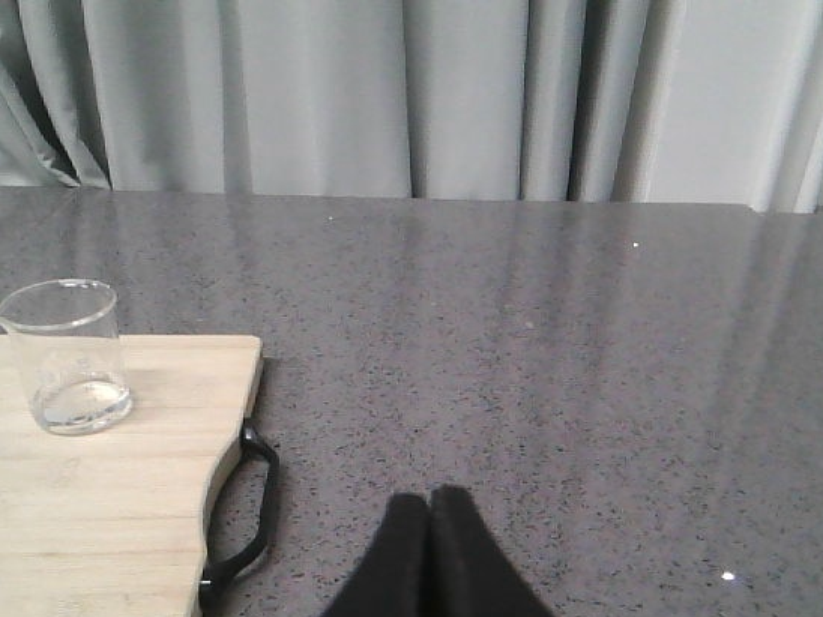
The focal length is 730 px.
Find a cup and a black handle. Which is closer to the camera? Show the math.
Cup: at (59, 323), depth: about 33.7 cm
Black handle: at (218, 574), depth: about 28.9 cm
Compare the depths: 28.9 < 33.7
Closer to the camera: black handle
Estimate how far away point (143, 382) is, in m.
0.40
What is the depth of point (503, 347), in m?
0.49
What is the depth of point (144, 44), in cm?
67.9
